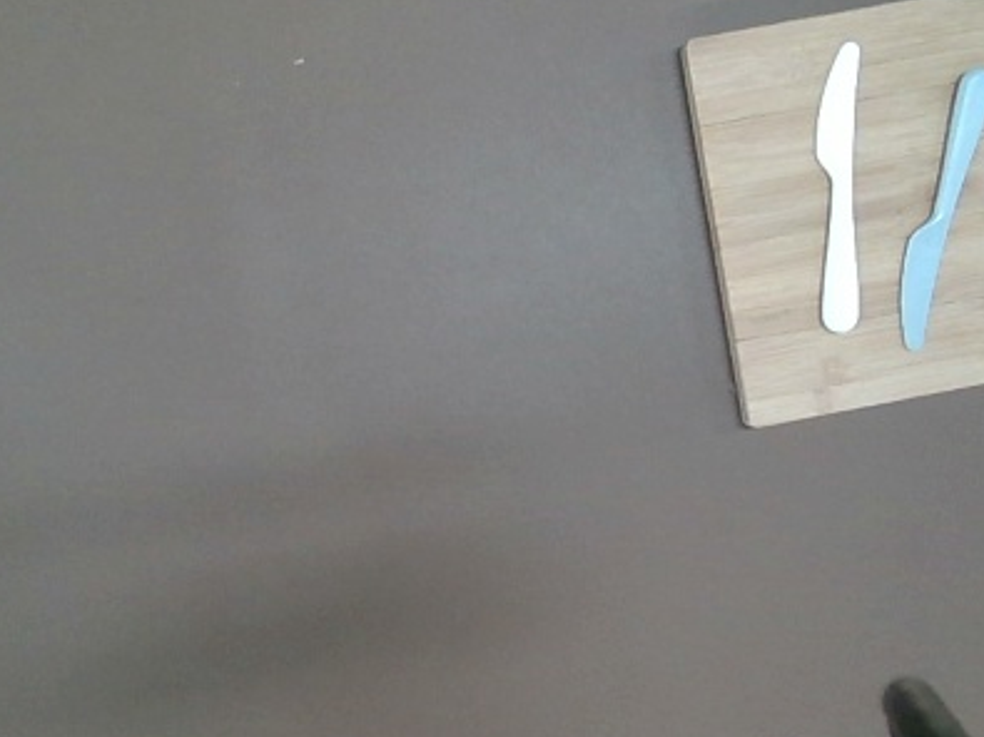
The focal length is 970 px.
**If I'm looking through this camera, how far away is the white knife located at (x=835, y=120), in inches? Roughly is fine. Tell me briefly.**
Roughly 23 inches.

